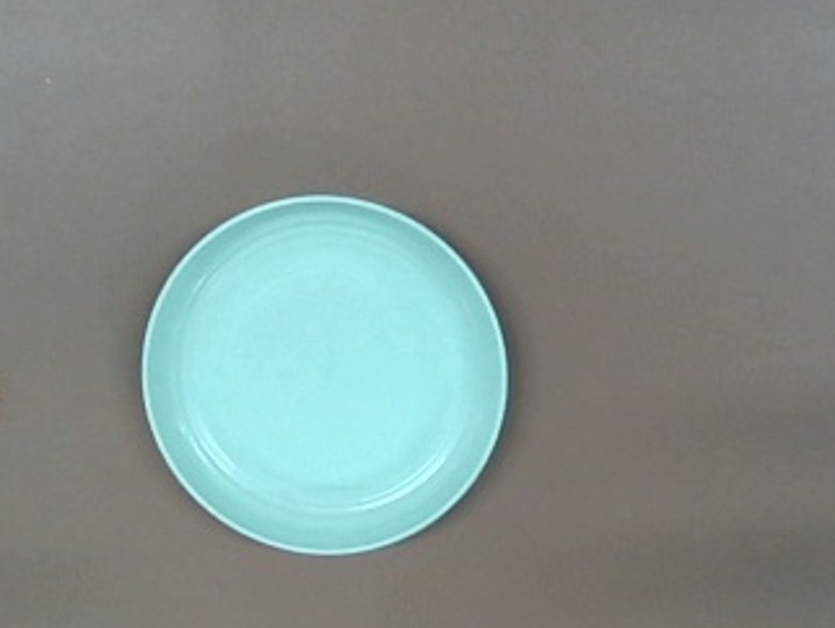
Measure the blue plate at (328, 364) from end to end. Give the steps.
Real size ≈ 19.7 cm
Endpoints: (143, 376), (506, 376)
Apparent size = 506 - 143 = 363 px
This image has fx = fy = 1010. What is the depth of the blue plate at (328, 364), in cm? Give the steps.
Depth = focal length * real size / apparent size = 1010 * 19.7 / 363 = 54.8 cm
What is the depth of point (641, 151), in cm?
53.2
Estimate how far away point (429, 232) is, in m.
0.545
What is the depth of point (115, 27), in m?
0.526
